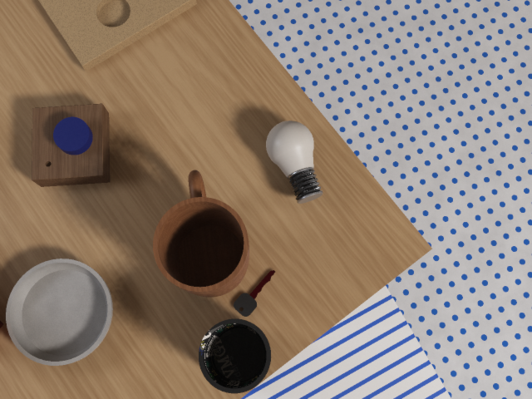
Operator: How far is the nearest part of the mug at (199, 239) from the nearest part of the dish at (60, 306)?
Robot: 5.8 cm
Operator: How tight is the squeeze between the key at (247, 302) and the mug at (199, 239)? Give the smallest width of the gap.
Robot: 0.8 cm
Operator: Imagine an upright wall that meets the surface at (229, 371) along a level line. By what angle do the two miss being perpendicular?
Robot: 0 deg
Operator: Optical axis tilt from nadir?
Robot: 13 deg
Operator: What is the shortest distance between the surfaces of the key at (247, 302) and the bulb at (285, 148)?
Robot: 6.5 cm
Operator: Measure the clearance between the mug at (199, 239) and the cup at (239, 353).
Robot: 2.4 cm
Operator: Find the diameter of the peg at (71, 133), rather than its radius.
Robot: 3.3 cm
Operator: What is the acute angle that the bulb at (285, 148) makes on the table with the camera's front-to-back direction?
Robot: 19 deg
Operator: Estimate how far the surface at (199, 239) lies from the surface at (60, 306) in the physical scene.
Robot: 13.8 cm
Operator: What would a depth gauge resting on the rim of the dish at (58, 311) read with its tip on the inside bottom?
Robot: 1.5 cm
